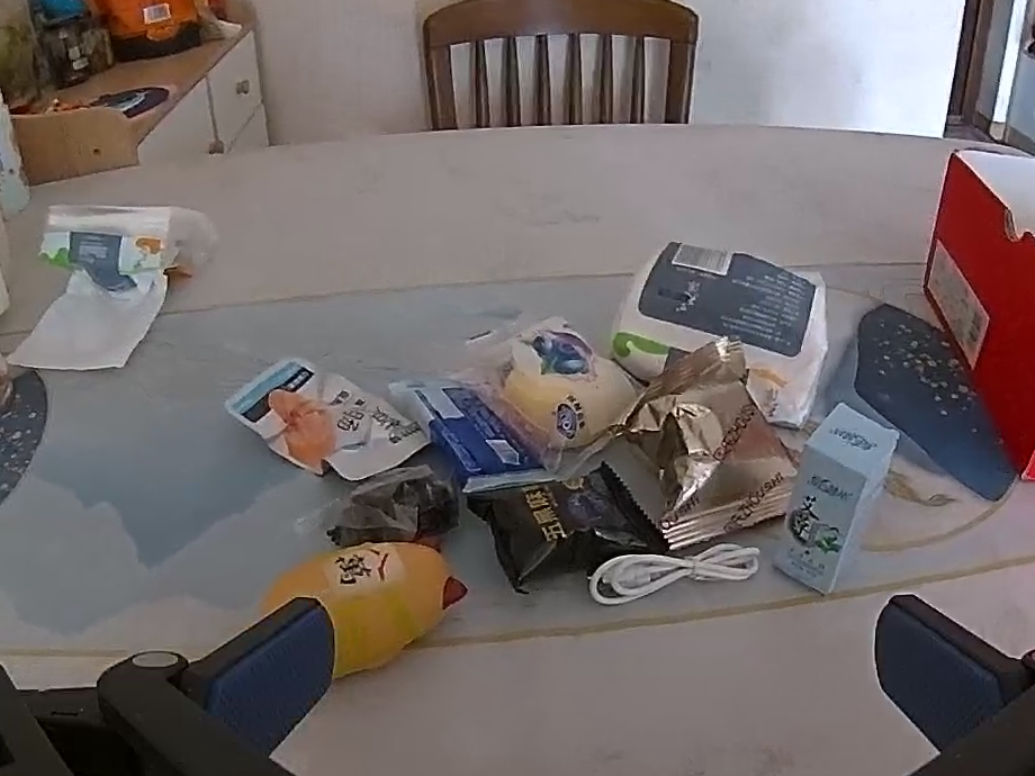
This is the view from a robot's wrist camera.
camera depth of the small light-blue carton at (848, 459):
32.3 centimeters
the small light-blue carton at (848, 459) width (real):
3.3 centimeters
